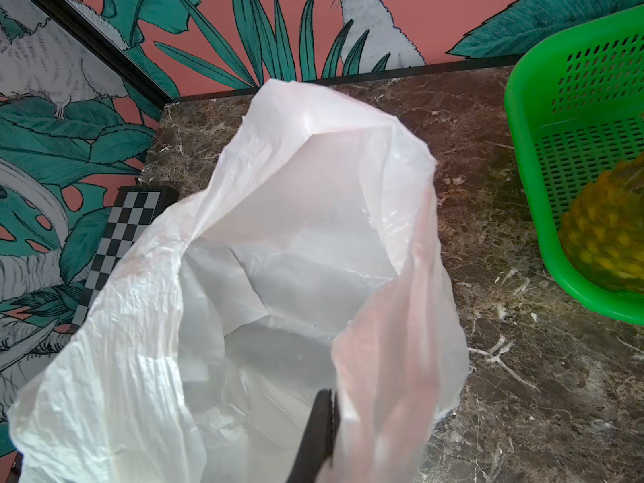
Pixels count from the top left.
Query: Pixel [110, 153] or pixel [559, 177]: which one is farther away from the camera? Format: JSON
Result: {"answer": "pixel [110, 153]"}
Query: What's the depth to pixel [494, 188] in cm? Format: JSON
Result: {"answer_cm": 34.5}
Query: Kindly provide the distance between pixel [188, 69] and pixel [559, 177]. [cm] Format: JSON
Result: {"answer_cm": 68.7}
Query: I'm trying to figure out if pixel [554, 106] or pixel [156, 174] is closer to the camera. Which? Format: JSON
Result: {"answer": "pixel [554, 106]"}
Query: Compute the depth of pixel [188, 69] in camera coordinates. [cm] Format: JSON
Result: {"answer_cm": 59.4}
Query: Estimate the camera's range to pixel [184, 139]. [cm] Format: JSON
Result: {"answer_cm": 60.0}
